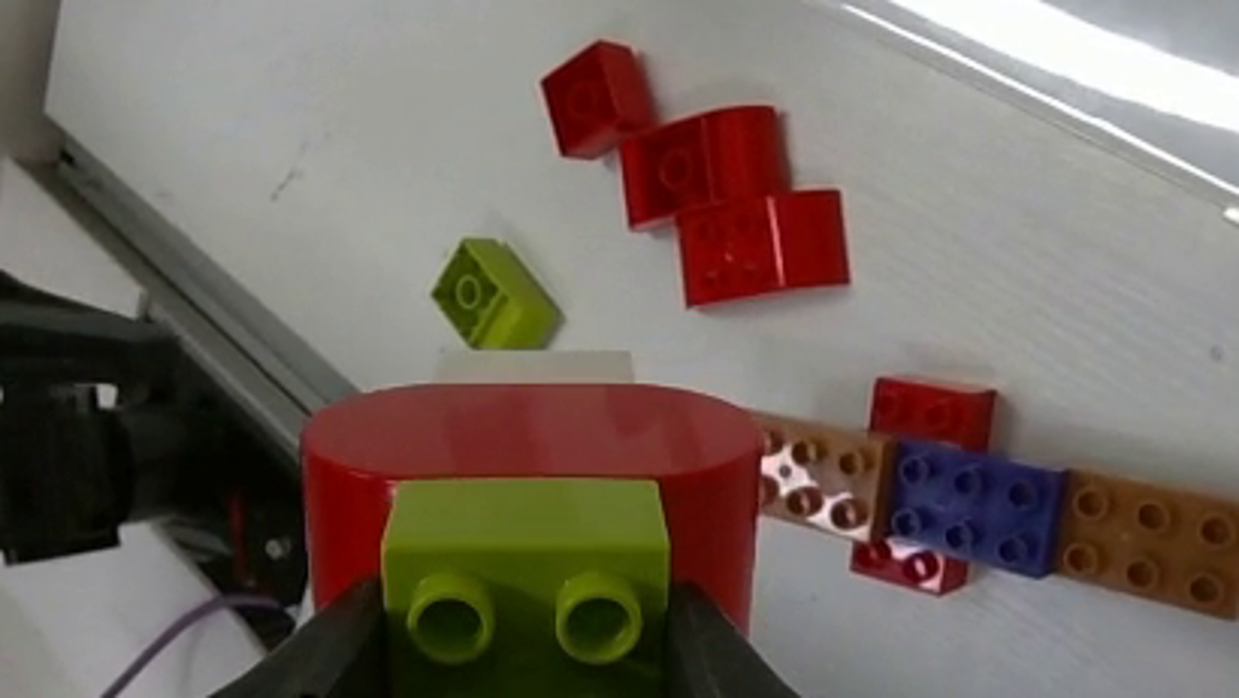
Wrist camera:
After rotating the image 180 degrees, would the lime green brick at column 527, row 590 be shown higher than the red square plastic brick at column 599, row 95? yes
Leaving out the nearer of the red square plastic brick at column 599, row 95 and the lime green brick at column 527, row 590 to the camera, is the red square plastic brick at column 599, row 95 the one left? yes
